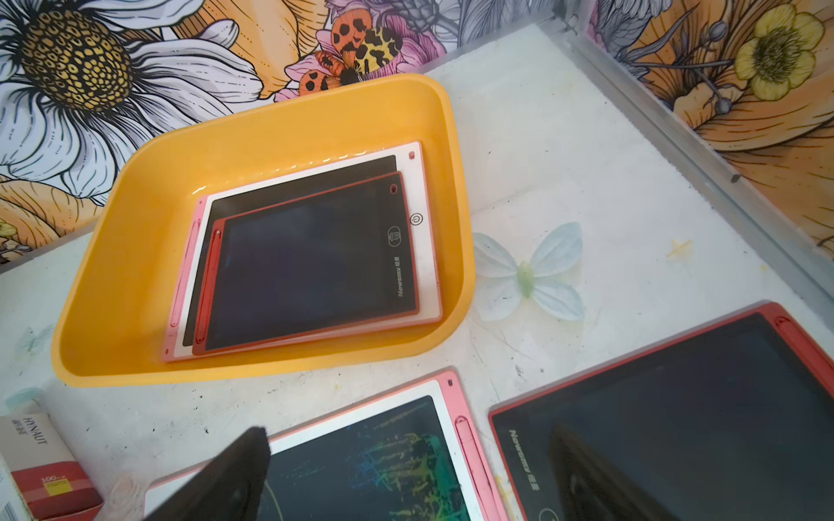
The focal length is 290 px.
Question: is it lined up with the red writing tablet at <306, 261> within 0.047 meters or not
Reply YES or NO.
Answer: NO

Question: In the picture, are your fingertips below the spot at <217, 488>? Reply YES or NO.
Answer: NO.

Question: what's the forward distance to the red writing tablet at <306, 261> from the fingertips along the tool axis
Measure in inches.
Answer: The red writing tablet at <306, 261> is 8 inches ahead.

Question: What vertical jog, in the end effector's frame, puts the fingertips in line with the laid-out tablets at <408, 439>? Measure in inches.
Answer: The TCP, moving up or down in the gripper frame to center on the laid-out tablets at <408, 439>, needs to go 5 inches down.

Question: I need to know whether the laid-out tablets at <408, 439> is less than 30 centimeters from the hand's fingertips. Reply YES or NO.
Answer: YES

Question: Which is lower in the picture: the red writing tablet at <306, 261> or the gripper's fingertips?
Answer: In the picture, the gripper's fingertips appear lower than the red writing tablet at <306, 261>.

